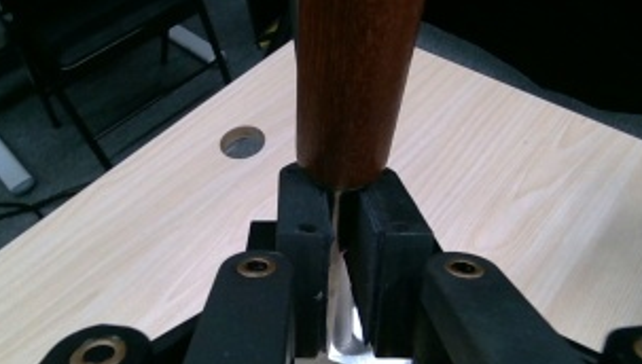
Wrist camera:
> Identify whichever of the point at <280, 30> and the wooden handle at <359, 49> lies farther from the camera.
Looks like the point at <280, 30>.
> Identify whichever of the point at <541, 153> and the point at <475, 303> lies farther from the camera.
Looks like the point at <541, 153>.
> Identify whichever of the point at <376, 89> and the point at <60, 157> lies farther from the camera.
Looks like the point at <60, 157>.
